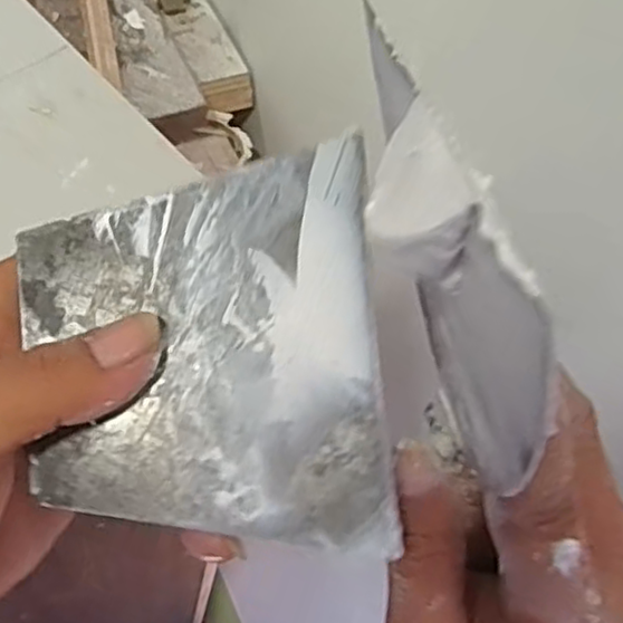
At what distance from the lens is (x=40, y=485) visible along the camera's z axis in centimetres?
19.5

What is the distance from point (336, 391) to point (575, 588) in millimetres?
78

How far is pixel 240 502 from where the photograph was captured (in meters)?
0.20

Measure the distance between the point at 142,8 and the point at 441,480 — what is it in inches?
17.69

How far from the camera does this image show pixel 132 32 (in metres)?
0.53

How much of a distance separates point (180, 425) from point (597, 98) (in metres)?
0.30

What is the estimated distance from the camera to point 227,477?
0.20m

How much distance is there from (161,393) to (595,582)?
125 mm

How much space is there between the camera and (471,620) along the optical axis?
0.739 ft

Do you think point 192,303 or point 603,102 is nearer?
point 192,303

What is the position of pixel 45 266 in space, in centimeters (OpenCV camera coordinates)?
(-7.4, -1.2, 20.3)

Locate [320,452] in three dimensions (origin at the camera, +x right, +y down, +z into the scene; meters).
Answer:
(0.002, 0.038, 0.199)

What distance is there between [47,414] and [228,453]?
0.05 m

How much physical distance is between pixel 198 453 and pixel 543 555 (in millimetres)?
90

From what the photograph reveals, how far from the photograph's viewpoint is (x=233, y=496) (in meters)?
0.20

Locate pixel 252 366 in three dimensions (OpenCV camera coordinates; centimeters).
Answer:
(-1.6, 1.5, 20.1)

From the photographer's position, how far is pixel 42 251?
0.666ft

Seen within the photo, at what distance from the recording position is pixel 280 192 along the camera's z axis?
0.680 feet

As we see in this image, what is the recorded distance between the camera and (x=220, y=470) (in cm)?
19.7
